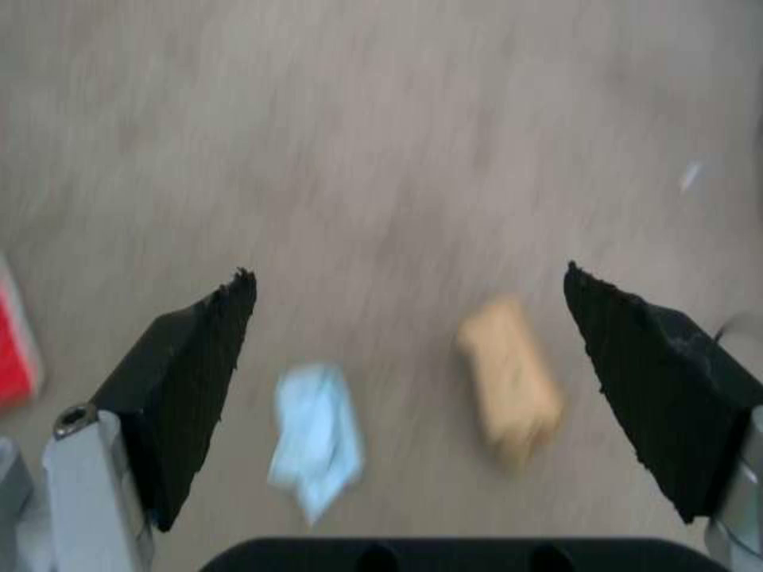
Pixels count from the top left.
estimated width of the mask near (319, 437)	11cm.
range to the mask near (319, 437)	48cm.
